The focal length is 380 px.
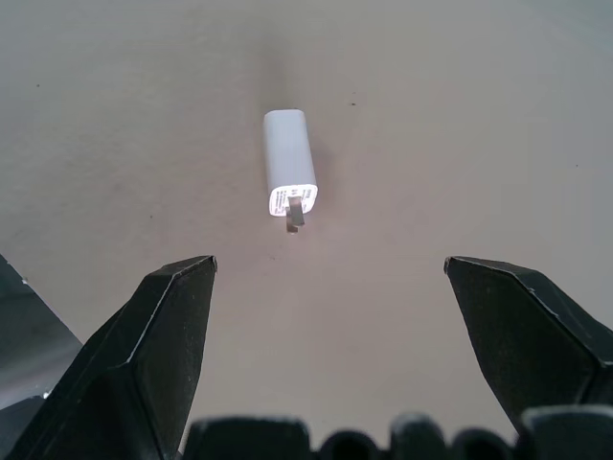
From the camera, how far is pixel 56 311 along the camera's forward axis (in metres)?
0.196

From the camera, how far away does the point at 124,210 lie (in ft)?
0.706

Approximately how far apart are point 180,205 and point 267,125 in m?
0.069

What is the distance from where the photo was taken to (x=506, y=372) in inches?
3.01

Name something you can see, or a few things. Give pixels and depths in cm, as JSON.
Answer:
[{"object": "charger", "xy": [289, 174], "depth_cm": 19.6}]

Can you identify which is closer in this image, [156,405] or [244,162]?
[156,405]

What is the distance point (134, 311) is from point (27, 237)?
0.605ft

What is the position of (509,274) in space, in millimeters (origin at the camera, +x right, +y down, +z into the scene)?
(42, 9, 76)

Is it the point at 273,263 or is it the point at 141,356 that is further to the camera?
the point at 273,263

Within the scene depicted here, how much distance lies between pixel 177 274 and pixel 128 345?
0.020m

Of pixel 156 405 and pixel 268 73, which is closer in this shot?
pixel 156 405

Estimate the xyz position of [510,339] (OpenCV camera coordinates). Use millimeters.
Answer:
(42, 22, 75)

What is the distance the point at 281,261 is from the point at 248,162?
0.218ft

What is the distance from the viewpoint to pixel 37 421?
0.054 metres

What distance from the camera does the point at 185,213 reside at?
219mm

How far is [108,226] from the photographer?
212 mm

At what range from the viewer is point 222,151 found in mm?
233

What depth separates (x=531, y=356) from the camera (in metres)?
0.069
